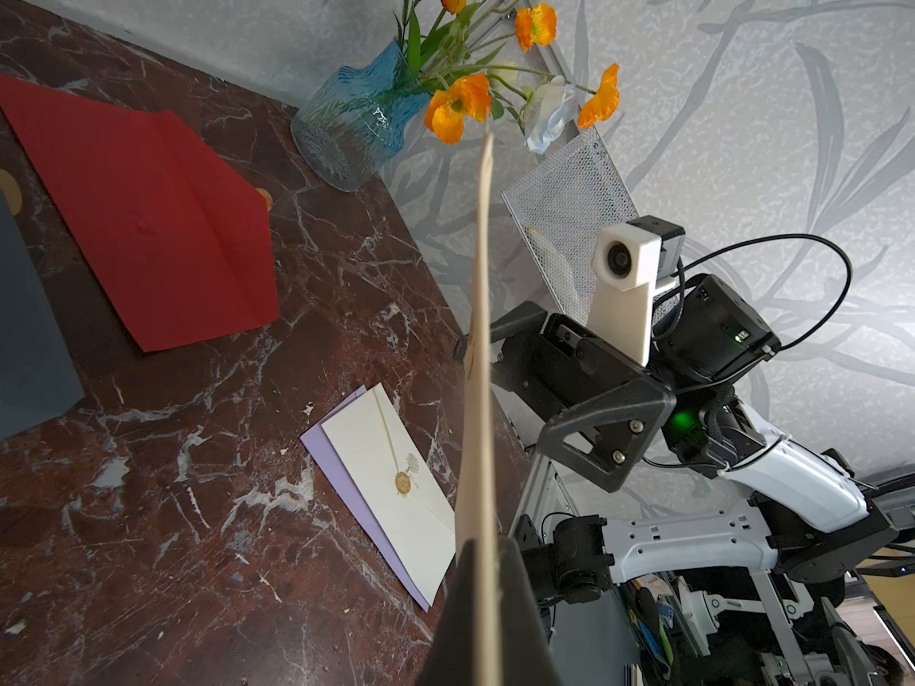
1. In image pixels, stepping by dx = x of the cream envelope at pixel (414, 518) minus x of the red envelope at pixel (167, 220) moves you which way, right or left?
(A) left
(B) right
B
2. Sweeping the red envelope at pixel (167, 220) away from the cream envelope at pixel (414, 518) means moving it which way in the image, left or right?
(A) left
(B) right
A
3. If pixels are streamed from the bottom row upward, does the cream envelope at pixel (414, 518) arrive after the red envelope at pixel (167, 220)?
(A) yes
(B) no
B
